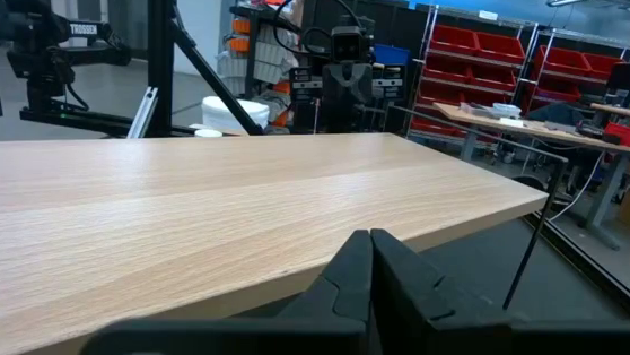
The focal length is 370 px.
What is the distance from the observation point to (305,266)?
0.506 feet

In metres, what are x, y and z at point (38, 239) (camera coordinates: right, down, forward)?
(-0.105, 0.023, 0.142)

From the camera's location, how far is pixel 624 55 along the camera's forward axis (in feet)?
13.869

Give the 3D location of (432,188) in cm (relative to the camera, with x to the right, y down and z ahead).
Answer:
(9.1, 0.8, 27.6)

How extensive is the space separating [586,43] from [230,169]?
18.247ft

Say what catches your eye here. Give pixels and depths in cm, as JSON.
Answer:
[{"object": "shelf", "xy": [195, 213], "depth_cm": 18.4}]

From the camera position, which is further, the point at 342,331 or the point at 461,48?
the point at 461,48

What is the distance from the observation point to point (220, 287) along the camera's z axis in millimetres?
133

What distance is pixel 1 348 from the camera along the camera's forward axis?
0.098 m

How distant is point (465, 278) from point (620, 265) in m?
2.732

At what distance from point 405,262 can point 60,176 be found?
0.655 ft

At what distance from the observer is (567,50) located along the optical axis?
4.278 metres

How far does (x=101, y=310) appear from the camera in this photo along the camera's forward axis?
0.113 metres

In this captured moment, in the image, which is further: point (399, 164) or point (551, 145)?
point (551, 145)

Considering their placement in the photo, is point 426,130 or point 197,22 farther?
point 426,130

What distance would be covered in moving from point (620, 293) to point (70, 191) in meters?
0.560

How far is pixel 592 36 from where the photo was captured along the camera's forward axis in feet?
13.995

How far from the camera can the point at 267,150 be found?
30.9 centimetres
